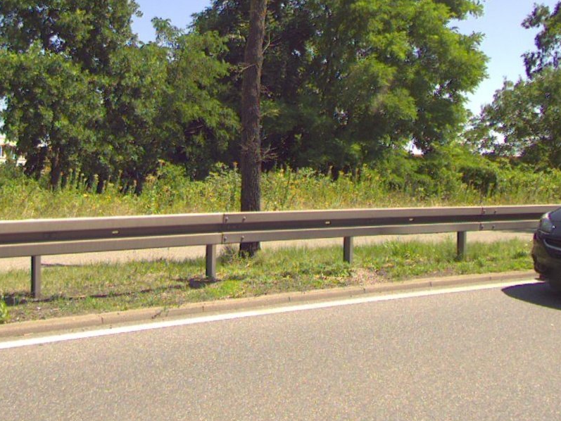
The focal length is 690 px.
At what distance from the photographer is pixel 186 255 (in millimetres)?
8694

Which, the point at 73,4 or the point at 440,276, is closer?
the point at 440,276

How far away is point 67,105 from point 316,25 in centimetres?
1171

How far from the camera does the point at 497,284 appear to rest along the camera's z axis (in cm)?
818

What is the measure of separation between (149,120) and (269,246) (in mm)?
13708

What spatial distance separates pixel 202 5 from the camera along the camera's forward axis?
29.1m

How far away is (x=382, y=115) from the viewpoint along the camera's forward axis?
2814 cm

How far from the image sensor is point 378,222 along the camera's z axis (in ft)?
27.9

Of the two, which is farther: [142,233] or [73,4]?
[73,4]

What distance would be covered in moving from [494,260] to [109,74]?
1437 cm

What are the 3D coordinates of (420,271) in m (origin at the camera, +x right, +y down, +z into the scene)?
(1.50, 0.63, 8.28)

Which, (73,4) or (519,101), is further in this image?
(519,101)

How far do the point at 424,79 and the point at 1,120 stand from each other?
1477cm

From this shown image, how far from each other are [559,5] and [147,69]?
1160 inches

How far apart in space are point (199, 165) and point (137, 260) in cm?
1638

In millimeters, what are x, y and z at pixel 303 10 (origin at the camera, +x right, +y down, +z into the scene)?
(830, -7424, 26974)

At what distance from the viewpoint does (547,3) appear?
143 feet

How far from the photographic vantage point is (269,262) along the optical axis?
27.0 ft

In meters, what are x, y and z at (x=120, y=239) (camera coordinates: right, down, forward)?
(-1.48, 0.27, 6.33)

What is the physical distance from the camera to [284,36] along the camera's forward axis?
1036 inches

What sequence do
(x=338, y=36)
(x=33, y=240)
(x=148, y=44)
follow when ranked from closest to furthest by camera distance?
(x=33, y=240) < (x=148, y=44) < (x=338, y=36)

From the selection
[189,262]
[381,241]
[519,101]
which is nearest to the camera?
[189,262]

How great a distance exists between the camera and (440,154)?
26.3 metres
